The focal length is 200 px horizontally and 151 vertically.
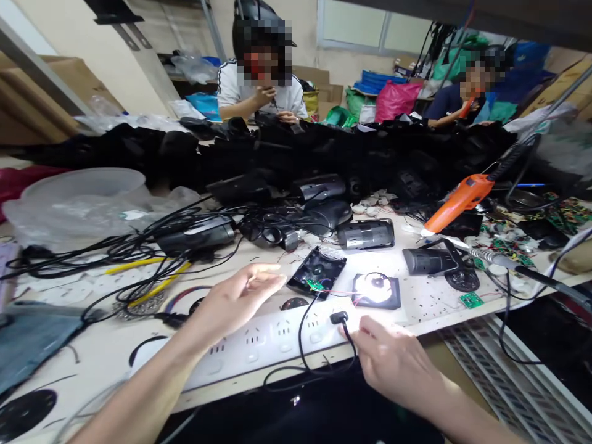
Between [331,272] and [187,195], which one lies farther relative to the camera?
[187,195]

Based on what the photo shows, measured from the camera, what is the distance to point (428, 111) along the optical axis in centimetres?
116.8

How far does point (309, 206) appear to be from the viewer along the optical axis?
0.424 m

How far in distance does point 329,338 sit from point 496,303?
331 mm

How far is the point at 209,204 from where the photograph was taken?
531 millimetres

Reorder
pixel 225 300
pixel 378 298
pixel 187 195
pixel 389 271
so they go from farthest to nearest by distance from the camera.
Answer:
pixel 187 195
pixel 389 271
pixel 378 298
pixel 225 300

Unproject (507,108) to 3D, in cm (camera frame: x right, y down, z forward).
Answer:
(236.8, -172.5, 166.3)

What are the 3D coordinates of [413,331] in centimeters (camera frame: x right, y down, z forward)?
(19.3, 24.2, 28.9)

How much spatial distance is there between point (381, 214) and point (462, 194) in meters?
0.266

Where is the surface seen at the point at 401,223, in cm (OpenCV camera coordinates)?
(27.9, 0.7, 46.8)

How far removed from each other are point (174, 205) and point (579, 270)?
3.116 feet

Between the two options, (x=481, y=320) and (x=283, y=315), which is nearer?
(x=283, y=315)

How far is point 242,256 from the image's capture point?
44.0cm

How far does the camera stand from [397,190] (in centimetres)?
52.0

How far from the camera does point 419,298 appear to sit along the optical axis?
12.87 inches

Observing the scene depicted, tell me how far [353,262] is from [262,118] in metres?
0.977

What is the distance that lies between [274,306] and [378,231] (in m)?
0.261

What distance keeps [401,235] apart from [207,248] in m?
0.422

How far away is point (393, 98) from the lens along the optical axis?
1.759 m

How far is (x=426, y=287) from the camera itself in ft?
1.119

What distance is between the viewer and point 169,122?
88.3 cm

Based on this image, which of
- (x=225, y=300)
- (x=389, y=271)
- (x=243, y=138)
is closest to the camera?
(x=225, y=300)

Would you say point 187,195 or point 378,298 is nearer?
point 378,298
